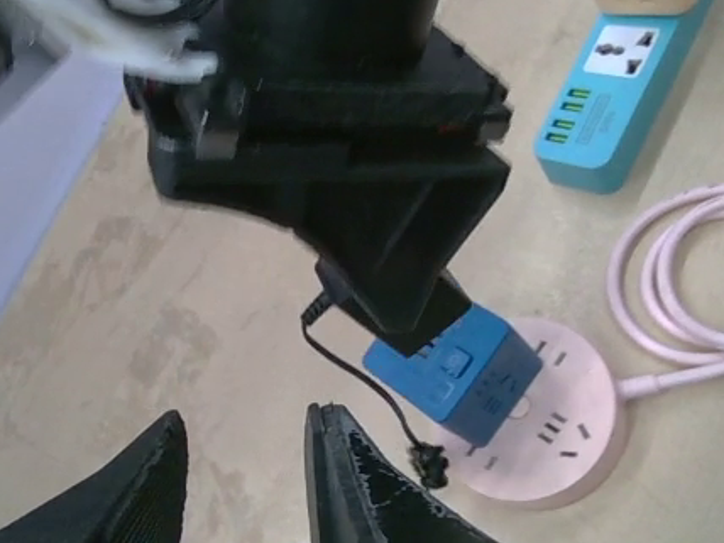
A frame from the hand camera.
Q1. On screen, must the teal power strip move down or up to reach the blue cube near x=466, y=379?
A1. down

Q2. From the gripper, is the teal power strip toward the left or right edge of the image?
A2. right

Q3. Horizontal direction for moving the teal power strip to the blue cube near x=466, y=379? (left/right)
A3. left

